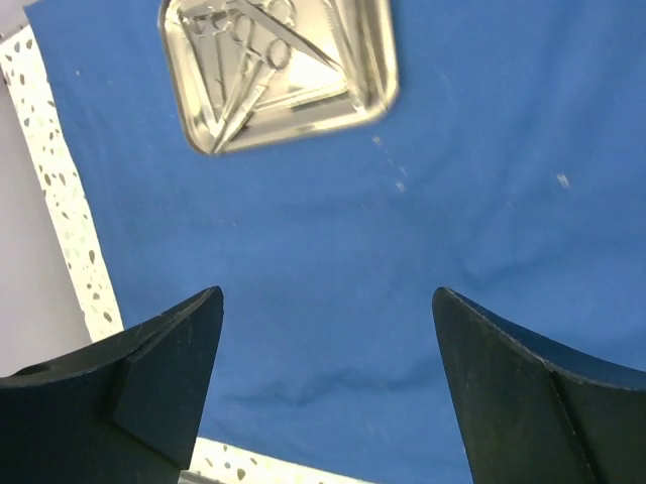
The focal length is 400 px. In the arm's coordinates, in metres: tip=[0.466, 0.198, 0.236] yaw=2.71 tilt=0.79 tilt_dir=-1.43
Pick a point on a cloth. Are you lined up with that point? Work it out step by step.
Cloth: at (497, 191)
Spot straight below the gripper: (451, 216)
Offset right in the image ≈ 0.033 m
Offset up in the image ≈ 0.023 m
Image right, in the arm's axes = (cos(yaw), sin(yaw)) = (cos(2.71), sin(2.71)) = (-0.908, 0.418)
Image up, in the arm's axes = (-sin(yaw), cos(yaw)) = (-0.418, -0.908)
Move = offset right × image right + offset up × image up = 0.033 × (-0.908, 0.418) + 0.023 × (-0.418, -0.908) = (-0.040, -0.007) m
Goal = tip + move = (0.466, 0.198) + (-0.040, -0.007) = (0.426, 0.191) m
Length of the move = √((-0.040)² + (-0.007)²) = 0.041 m
Lined up (within 0.02 m)? 0.041 ≥ 0.02, so no
